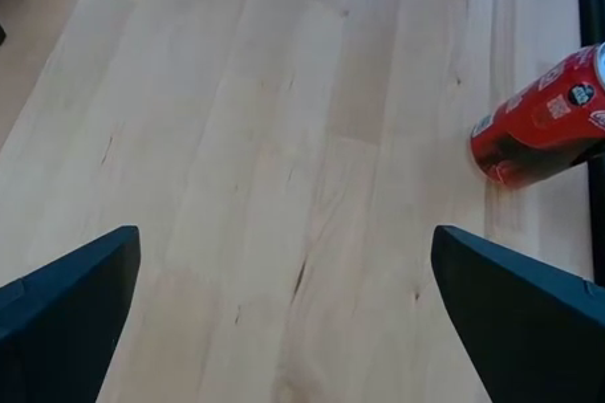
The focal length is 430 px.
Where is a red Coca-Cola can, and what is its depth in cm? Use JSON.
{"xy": [587, 109], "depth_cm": 25.7}
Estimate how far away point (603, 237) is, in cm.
34.7
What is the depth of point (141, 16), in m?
0.373
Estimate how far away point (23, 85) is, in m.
0.338
